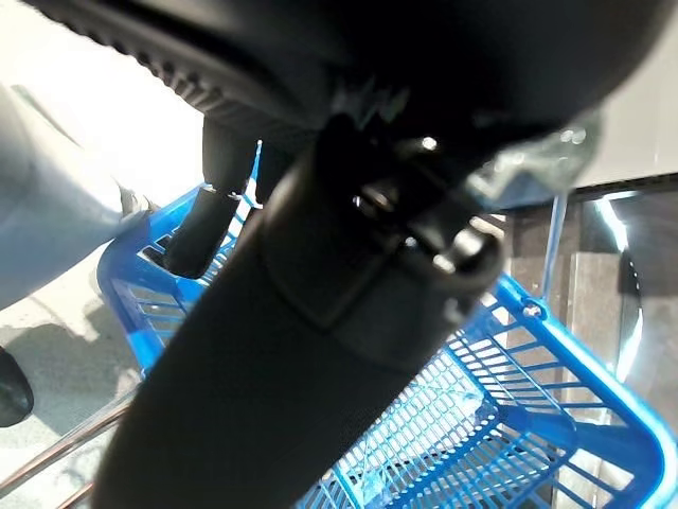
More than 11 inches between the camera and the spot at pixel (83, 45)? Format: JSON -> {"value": true}
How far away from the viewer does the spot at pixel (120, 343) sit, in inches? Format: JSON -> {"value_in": 17.4}
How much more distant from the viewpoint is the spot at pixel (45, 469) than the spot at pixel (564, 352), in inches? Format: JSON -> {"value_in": 7.1}
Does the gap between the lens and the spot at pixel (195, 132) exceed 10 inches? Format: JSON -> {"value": true}
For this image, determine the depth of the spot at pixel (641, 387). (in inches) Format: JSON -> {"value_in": 26.3}
